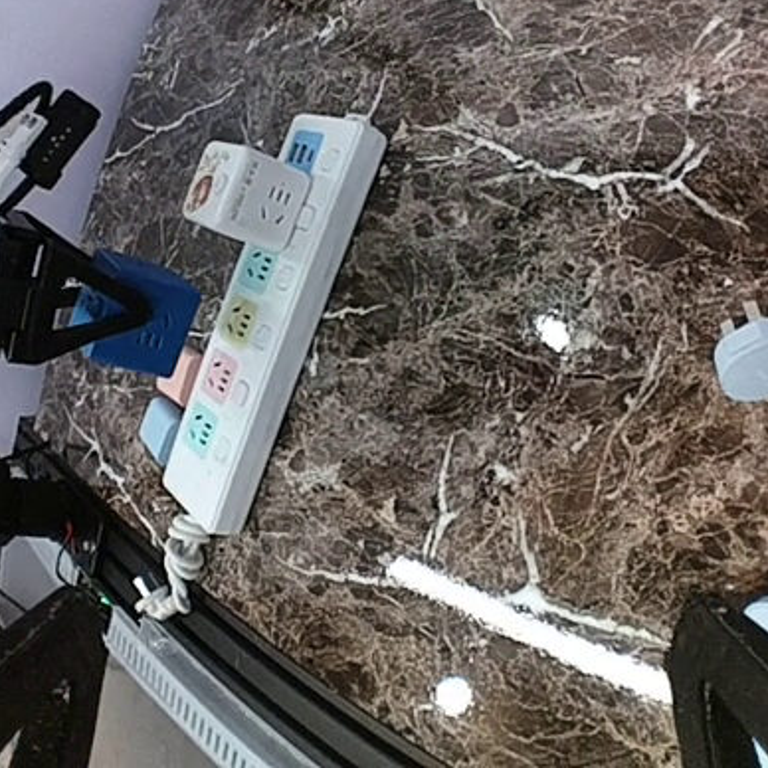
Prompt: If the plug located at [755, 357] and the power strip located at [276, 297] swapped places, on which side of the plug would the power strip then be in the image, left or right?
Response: right

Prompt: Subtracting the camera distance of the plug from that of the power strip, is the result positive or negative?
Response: positive

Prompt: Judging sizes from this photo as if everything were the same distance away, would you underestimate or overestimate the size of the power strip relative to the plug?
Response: underestimate

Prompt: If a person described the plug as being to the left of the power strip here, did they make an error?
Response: yes

